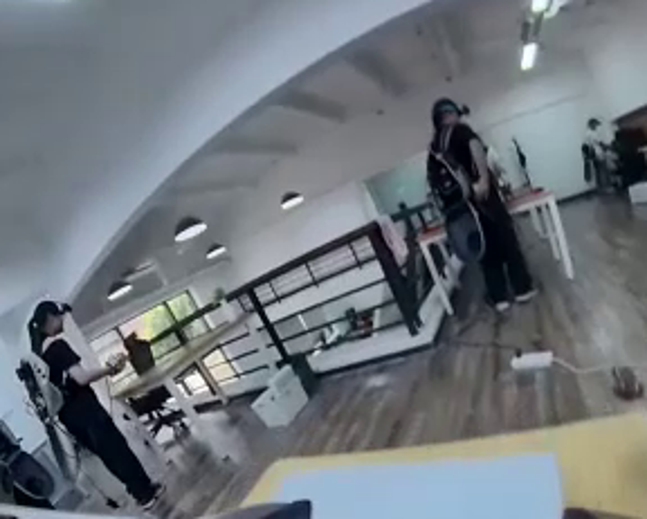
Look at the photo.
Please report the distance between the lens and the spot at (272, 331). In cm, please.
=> 317.9 cm
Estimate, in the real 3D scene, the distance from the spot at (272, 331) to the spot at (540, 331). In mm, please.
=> 2305 mm
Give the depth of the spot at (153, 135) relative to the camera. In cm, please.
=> 320.9 cm
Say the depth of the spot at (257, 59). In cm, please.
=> 258.0 cm
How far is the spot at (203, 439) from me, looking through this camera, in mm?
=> 2958 mm
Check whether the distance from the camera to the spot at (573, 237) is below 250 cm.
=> No
